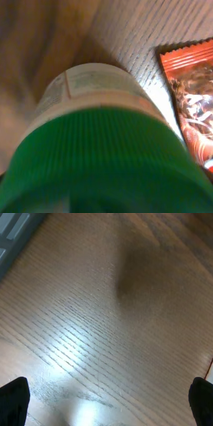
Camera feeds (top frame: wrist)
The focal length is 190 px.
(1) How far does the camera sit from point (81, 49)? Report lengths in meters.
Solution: 0.112 m
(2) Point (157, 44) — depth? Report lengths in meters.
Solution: 0.114 m
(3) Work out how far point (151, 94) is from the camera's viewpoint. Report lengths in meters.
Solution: 0.128 m
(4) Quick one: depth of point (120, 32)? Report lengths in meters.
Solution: 0.110 m
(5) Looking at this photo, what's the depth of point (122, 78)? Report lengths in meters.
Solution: 0.101 m
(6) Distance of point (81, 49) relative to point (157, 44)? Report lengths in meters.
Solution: 0.045 m
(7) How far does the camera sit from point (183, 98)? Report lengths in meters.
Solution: 0.120 m
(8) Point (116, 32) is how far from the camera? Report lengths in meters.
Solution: 0.110 m
